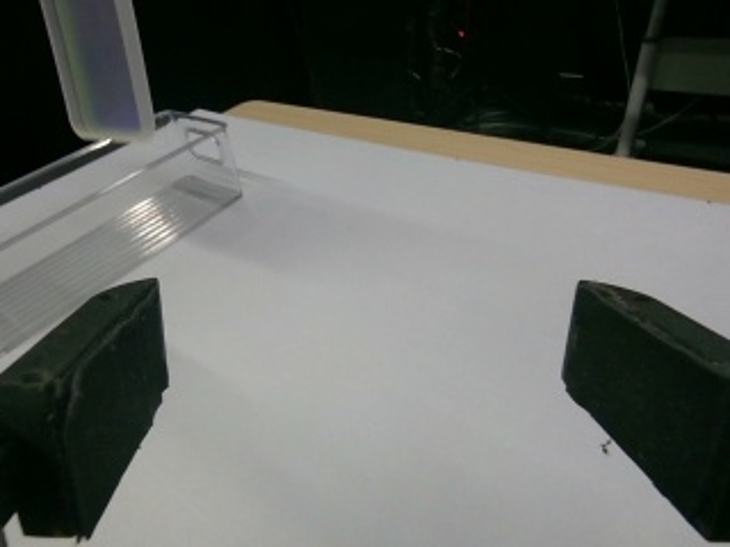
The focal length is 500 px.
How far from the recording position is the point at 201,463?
25.5 cm

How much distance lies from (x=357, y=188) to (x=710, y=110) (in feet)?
6.125

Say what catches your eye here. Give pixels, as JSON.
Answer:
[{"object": "clear tray", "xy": [65, 245]}]

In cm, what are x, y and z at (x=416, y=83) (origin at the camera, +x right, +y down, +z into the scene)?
(18.3, -69.3, 182.2)

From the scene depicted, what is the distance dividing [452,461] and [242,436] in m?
0.111

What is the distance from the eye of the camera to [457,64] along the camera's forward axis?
2.006 m

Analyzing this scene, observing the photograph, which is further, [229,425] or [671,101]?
[671,101]

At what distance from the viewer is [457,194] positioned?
1.435 feet

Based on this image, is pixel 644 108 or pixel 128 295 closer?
pixel 128 295

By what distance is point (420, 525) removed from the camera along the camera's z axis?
8.83 inches

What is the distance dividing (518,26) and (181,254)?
1783 mm

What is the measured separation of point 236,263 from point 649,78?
156.1 cm

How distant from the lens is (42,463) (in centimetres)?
6.0

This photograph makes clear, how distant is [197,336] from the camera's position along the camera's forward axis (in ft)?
1.084

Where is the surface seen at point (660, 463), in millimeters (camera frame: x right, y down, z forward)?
(45, 29, 79)

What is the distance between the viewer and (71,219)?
47.1cm

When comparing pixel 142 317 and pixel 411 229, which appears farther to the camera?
pixel 411 229

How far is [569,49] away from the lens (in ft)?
5.753
